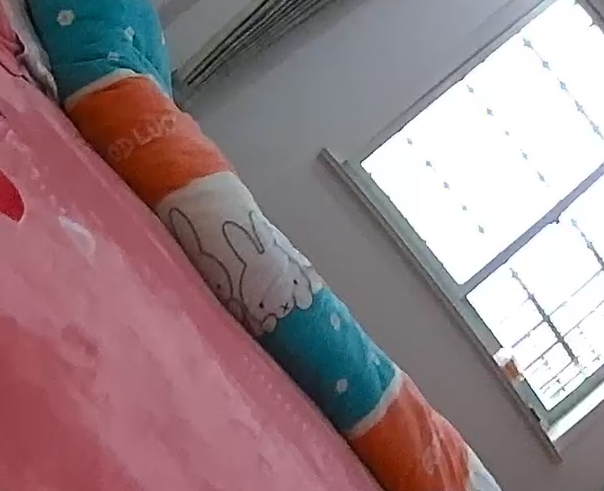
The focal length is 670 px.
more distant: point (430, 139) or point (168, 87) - point (430, 139)
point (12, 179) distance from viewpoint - 0.57m
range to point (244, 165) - 2.39m
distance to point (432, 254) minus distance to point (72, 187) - 1.76m
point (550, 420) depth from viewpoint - 2.47m
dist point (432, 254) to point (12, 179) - 2.05m
